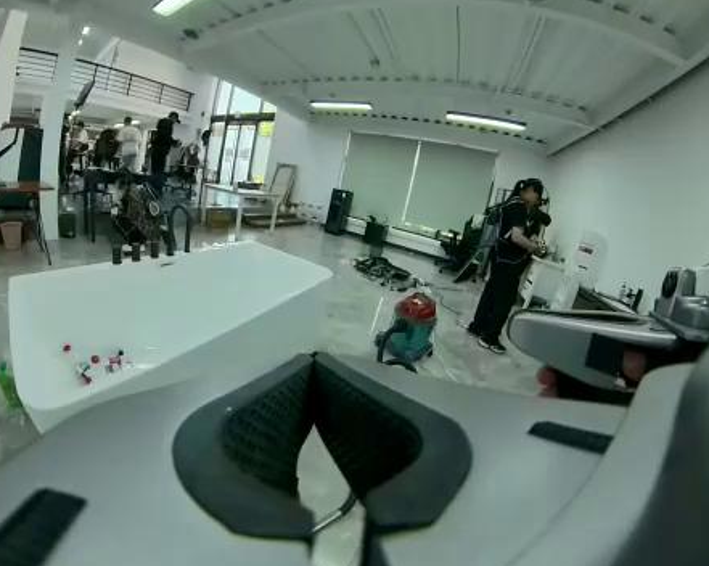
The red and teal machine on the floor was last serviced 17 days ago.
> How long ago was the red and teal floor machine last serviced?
It was last serviced 17 days ago.
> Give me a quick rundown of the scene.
It's a bright, white-walled indoor space with a white bathtub on the left, a red and teal vacuum-like machine on the floor, and dark gripper jaws in the foreground. Someone in dark clothes stands at a counter on the right, and more people are around tables in the back left.
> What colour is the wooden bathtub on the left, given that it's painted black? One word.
White
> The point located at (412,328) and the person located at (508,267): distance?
About 122 cm.
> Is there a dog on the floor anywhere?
No, I don't see a dog in the photo.
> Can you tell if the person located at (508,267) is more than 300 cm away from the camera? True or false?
False.
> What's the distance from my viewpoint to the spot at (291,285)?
About 151 cm.
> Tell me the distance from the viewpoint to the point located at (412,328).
About 179 cm.
